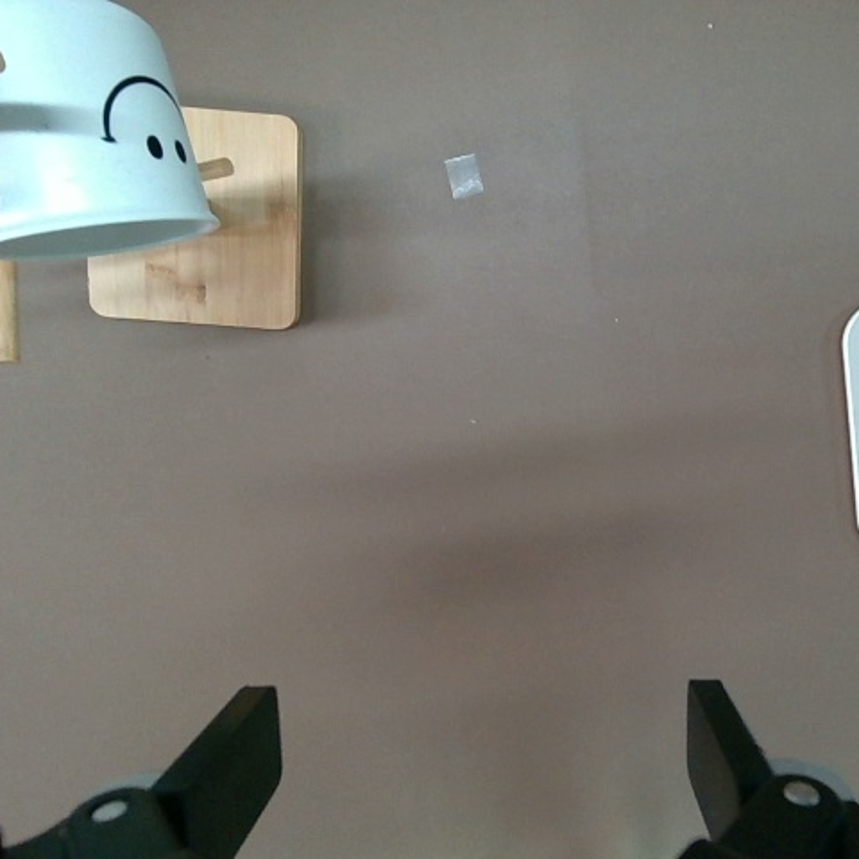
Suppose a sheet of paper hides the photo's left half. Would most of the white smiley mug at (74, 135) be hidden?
yes
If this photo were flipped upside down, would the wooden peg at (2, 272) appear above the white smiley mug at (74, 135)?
yes
